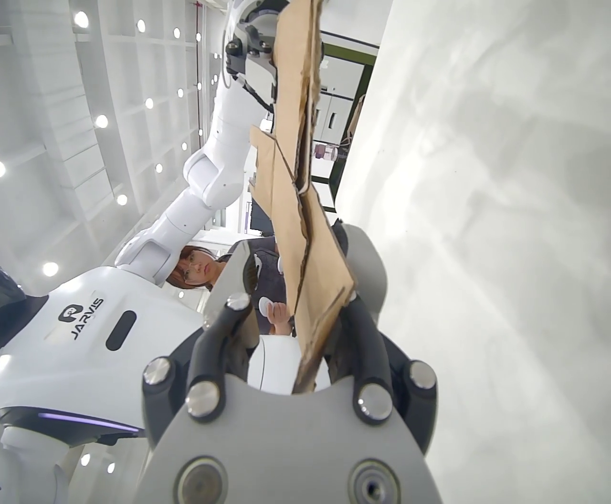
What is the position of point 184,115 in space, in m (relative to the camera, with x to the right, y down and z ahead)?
(-3.055, -3.253, 5.983)

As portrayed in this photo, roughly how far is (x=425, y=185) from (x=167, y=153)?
21.975ft

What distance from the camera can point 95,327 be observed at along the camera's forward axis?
0.33 m

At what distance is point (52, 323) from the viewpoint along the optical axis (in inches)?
12.32

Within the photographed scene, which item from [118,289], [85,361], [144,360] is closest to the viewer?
[85,361]

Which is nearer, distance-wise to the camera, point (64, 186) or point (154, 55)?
point (64, 186)

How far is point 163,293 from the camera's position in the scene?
45.0 cm

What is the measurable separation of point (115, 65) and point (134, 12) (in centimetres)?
117.1

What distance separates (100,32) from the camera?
3.34 metres

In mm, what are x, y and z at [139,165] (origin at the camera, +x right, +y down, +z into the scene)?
(-3460, -1547, 4849)

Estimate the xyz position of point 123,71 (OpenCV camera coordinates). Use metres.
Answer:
(-3.253, -3.086, 3.974)

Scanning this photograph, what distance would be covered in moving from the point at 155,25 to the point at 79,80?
2.27 meters

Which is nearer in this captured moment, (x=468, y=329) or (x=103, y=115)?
(x=468, y=329)

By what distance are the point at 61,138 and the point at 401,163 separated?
4.97 meters

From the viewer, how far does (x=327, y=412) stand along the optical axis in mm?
54

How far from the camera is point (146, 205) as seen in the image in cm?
525.2

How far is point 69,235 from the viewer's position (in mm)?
3602

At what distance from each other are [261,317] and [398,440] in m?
0.96

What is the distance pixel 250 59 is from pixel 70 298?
45.9cm

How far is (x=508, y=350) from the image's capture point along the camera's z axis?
184 millimetres

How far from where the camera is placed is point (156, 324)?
1.278ft

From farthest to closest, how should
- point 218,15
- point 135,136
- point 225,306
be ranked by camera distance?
point 218,15, point 135,136, point 225,306

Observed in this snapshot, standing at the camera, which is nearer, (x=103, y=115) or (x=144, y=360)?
(x=144, y=360)
